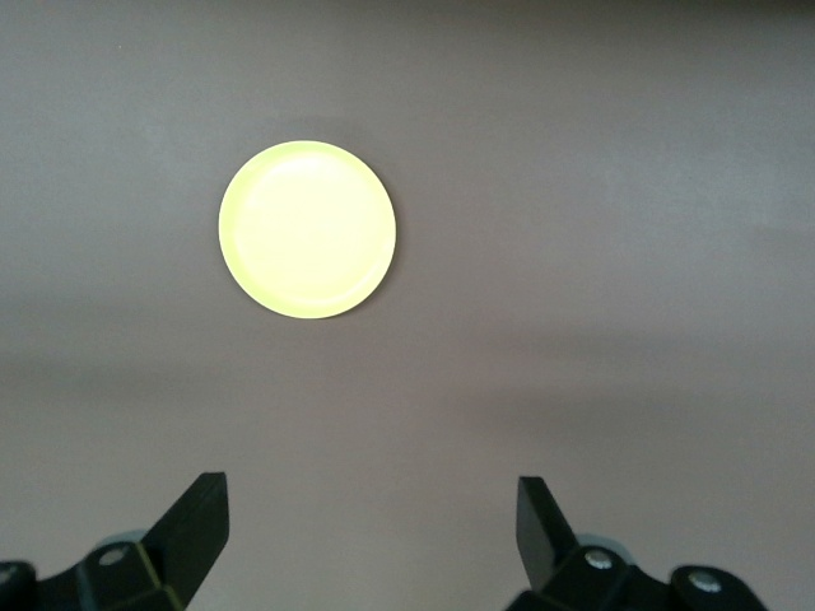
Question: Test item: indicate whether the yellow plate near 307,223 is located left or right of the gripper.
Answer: left

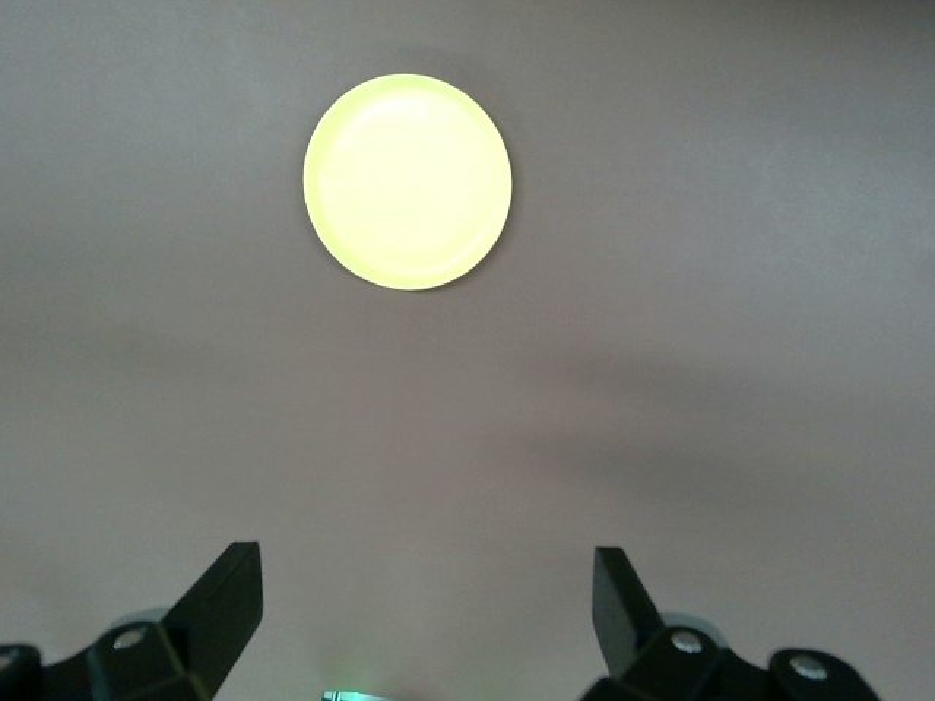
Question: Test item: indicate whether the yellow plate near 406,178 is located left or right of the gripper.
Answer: left

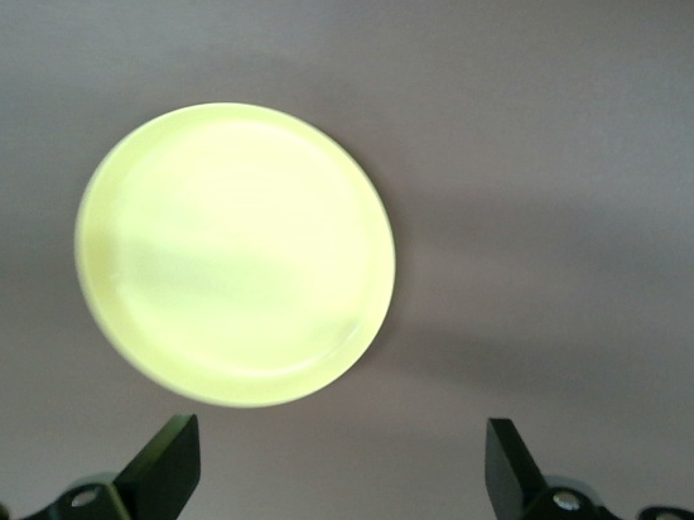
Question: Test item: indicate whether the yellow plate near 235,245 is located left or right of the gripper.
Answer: left

